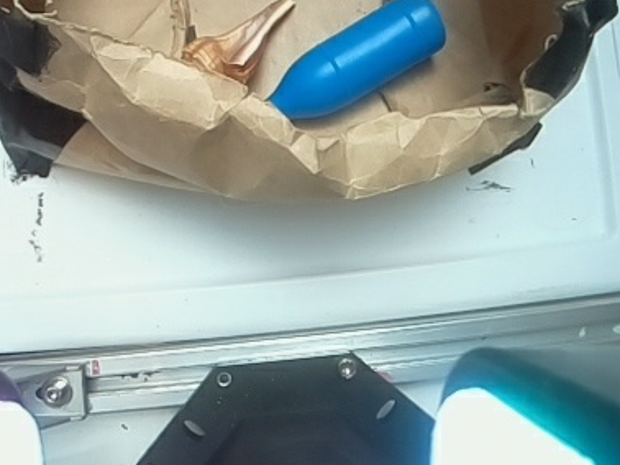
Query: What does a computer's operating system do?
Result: It manages the computer's hardware and lets other programs run on it.
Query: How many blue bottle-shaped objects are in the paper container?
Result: There is one blue bottle-shaped object.
Query: Give me the range from the camera to the small tan-and-orange banded spiral seashell near column 237, row 41. Roughly is fine.
Result: 26 cm.
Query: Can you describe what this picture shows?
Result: A crumpled brown paper container with black tape on it holds a few items and sits on a white surface, with a metal rail and parts of a gripper in front of it.
Query: depth from camera for the crumpled brown paper basin near column 214, row 142
Roughly is fine.
Result: 17 cm.
Query: Work out how far the blue plastic bottle-shaped pin near column 358, row 58 is from the camera's viewpoint. Roughly is fine.
Result: 26 cm.
Query: I need the actual distance from the small tan-and-orange banded spiral seashell near column 237, row 41 to point column 212, row 56, not the on-screen one. Roughly is fine.
Result: 2 cm.
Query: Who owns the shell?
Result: The photo can't tell me that.
